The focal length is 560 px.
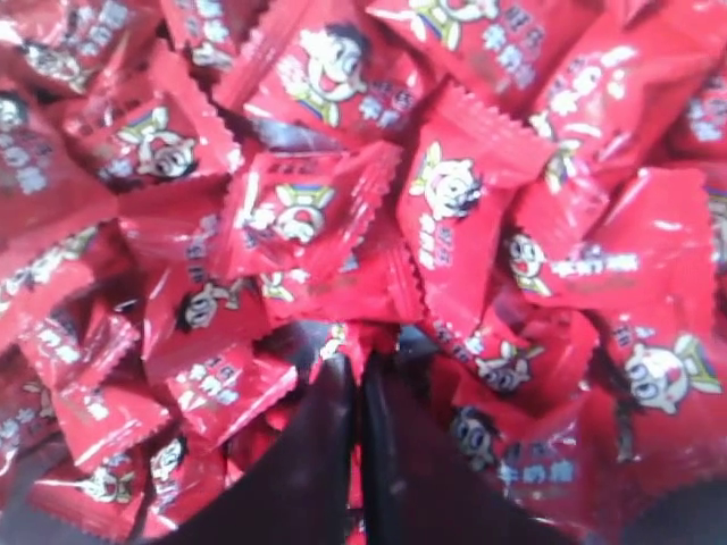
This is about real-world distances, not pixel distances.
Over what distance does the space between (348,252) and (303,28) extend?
0.140 feet

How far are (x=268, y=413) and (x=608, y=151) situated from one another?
0.100 meters

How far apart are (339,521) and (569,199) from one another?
6.1 cm

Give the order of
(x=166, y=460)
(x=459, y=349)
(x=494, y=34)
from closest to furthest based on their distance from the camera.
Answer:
(x=494, y=34) < (x=459, y=349) < (x=166, y=460)

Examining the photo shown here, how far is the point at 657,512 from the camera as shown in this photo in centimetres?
11.2

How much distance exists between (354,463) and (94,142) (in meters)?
0.083

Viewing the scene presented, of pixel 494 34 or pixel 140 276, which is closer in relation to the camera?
pixel 494 34

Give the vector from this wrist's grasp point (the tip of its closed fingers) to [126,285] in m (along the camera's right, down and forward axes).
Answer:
(-0.053, -0.024, 0.008)

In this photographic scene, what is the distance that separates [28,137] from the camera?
11.3cm

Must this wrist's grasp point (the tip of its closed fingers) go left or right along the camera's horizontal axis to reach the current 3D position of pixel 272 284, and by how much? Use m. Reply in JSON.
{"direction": "left", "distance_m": 0.019}

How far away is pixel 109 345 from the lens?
0.130m

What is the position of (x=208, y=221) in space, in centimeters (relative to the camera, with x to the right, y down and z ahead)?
(-3.2, -0.6, 11.6)

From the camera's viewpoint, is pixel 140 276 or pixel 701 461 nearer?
pixel 701 461

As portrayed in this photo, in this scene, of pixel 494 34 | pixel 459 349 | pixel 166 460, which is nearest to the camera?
pixel 494 34

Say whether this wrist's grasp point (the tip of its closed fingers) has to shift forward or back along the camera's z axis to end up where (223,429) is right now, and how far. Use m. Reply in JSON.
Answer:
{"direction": "forward", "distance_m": 0.020}

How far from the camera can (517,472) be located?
0.347 feet

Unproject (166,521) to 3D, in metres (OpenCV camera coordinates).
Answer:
(-0.049, 0.069, 0.143)

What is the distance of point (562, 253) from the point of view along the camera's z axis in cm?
9.6

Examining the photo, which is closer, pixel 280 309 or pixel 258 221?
pixel 258 221

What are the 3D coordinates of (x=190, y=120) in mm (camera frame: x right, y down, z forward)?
(-36, -27, 119)

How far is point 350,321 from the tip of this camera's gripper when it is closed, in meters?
0.016

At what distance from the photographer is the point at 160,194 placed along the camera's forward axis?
0.373 feet

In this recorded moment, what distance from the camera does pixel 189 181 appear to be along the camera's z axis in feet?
0.389

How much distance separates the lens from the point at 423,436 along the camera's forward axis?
0.085 m

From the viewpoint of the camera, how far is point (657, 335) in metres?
0.101

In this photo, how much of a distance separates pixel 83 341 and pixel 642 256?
0.383ft
